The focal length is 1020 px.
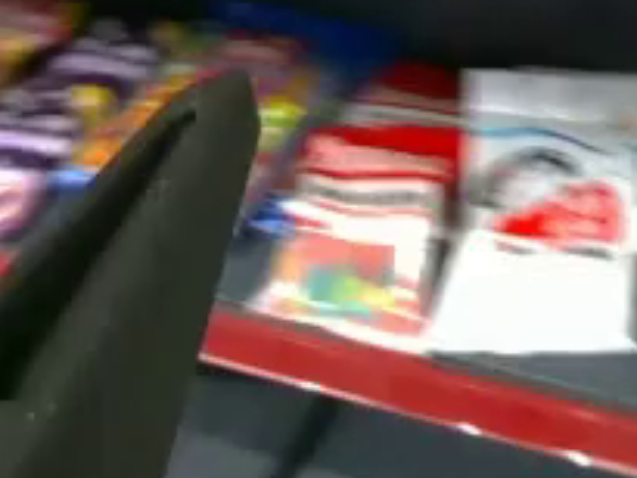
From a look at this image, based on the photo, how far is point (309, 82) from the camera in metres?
0.840

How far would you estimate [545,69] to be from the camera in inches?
32.49

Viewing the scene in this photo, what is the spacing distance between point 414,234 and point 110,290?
61.3cm

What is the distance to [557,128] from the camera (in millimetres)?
721

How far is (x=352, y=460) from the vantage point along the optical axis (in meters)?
1.079

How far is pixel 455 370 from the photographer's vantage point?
0.672 meters

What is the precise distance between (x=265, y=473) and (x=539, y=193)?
51.6 cm

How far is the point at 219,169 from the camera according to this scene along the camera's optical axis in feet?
0.392

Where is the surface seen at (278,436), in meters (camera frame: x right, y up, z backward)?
(-0.033, -0.201, -1.115)

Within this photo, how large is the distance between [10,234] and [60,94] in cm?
14.6

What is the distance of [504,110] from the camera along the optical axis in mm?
736

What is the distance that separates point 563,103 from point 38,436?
2.243ft

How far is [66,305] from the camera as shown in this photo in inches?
3.89

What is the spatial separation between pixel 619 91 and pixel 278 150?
0.863 ft

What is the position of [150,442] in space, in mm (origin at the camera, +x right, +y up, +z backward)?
(-15, -19, -105)

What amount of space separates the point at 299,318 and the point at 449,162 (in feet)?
0.491

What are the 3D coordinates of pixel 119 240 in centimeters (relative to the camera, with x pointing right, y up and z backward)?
(-1.8, 0.0, -10.4)

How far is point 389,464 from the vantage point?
3.500 ft
